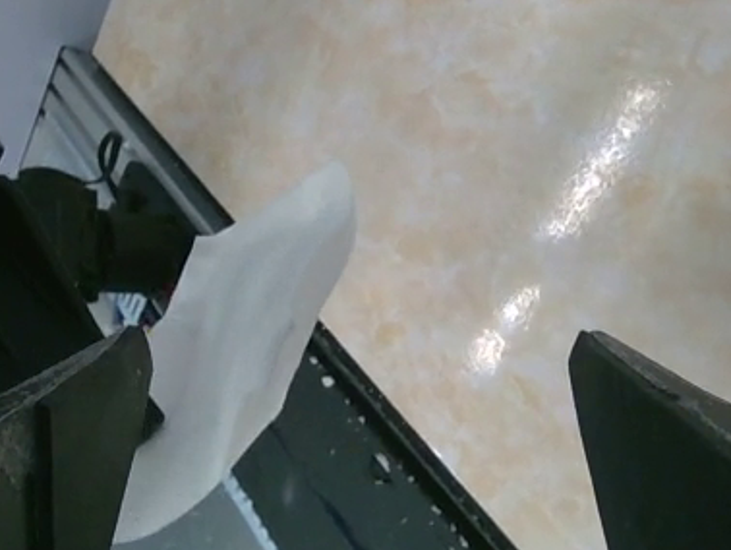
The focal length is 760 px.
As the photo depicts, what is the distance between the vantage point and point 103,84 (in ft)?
2.310

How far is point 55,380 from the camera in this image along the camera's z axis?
0.114 meters

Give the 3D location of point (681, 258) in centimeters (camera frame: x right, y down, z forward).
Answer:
(13.9, -0.7, 33.0)

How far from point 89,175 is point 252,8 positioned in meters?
0.250

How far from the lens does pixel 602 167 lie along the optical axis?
35.7 cm

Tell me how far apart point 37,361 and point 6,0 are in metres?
0.641

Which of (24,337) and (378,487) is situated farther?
(378,487)

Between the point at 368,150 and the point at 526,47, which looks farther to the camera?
the point at 368,150

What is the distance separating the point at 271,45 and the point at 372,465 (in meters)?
0.297

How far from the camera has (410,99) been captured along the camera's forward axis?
0.443 meters

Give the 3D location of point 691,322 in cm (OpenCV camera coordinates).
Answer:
(14.1, 2.0, 32.6)

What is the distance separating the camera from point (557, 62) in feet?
1.232

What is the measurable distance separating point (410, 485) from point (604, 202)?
0.190 meters

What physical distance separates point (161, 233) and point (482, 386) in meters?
0.292

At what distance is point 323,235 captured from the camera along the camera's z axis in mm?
174

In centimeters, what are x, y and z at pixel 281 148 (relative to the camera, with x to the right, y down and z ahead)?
(-5.8, -8.8, 52.4)

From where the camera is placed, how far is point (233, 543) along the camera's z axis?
53.3 centimetres

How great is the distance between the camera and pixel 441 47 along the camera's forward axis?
0.428 meters

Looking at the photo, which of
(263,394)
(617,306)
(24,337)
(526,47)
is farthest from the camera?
(526,47)

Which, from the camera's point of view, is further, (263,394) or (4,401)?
(263,394)

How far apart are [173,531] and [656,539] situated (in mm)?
535

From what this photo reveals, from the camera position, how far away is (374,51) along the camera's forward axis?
46.6 centimetres

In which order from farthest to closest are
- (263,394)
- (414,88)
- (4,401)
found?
1. (414,88)
2. (263,394)
3. (4,401)
